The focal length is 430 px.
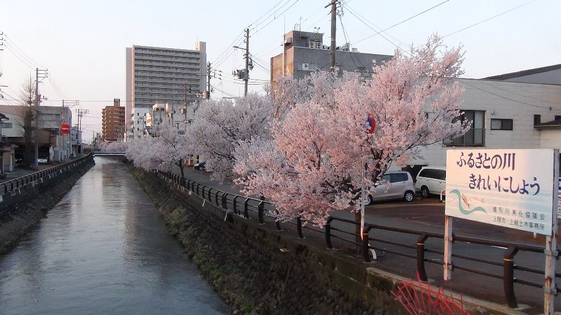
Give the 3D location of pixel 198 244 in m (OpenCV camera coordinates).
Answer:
(-3.23, 3.43, 17.02)

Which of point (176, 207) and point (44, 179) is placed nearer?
point (176, 207)

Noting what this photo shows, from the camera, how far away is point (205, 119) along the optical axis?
20109 mm

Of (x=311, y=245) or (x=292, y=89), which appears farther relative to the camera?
(x=292, y=89)

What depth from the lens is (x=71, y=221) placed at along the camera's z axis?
75.5 ft

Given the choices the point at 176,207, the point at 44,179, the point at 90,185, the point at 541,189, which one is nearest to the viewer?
the point at 541,189

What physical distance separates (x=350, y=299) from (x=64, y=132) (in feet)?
226

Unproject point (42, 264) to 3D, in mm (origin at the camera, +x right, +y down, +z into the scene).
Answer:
(-8098, 3643, 14664)

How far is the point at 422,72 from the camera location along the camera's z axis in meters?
8.99

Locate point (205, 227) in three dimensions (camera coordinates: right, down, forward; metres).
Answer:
(-3.17, 2.96, 18.06)

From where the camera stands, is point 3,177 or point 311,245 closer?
point 311,245

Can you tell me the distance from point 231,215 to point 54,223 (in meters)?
12.3

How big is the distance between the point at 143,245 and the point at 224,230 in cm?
434

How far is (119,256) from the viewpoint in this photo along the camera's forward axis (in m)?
15.9

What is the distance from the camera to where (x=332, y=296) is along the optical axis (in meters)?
7.93

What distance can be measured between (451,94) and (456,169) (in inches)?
118

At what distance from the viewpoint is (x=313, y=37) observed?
52.2 metres

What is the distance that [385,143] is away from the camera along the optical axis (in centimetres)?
750

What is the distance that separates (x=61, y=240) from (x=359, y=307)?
15.6m

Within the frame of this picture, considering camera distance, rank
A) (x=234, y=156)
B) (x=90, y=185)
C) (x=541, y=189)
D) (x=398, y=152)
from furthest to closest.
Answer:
(x=90, y=185) > (x=234, y=156) > (x=398, y=152) > (x=541, y=189)

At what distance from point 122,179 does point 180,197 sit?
102 feet

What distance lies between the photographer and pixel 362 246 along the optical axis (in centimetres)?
817

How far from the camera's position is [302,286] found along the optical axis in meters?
9.09
